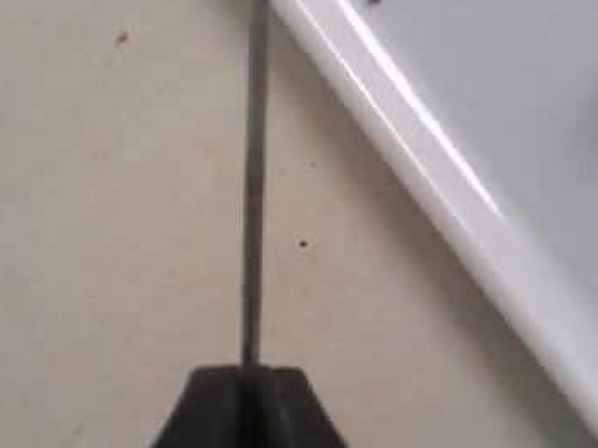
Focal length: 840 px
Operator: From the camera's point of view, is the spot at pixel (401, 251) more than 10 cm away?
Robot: Yep
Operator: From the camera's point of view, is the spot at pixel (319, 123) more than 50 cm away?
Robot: Nope
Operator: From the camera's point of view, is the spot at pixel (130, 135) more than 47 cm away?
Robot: Nope
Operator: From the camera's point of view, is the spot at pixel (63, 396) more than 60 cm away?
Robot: Nope
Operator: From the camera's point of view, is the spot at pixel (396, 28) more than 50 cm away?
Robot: Nope
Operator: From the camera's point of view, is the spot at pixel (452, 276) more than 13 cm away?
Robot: Yep
